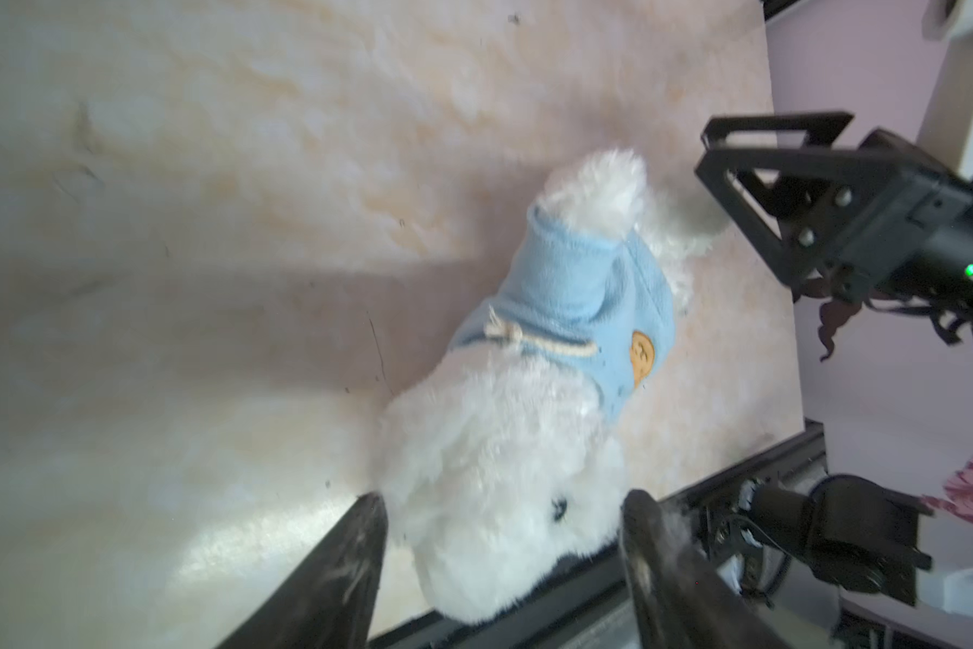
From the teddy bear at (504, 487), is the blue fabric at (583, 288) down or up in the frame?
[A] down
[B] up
[B]
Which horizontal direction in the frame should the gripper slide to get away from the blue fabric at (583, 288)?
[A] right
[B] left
[B]
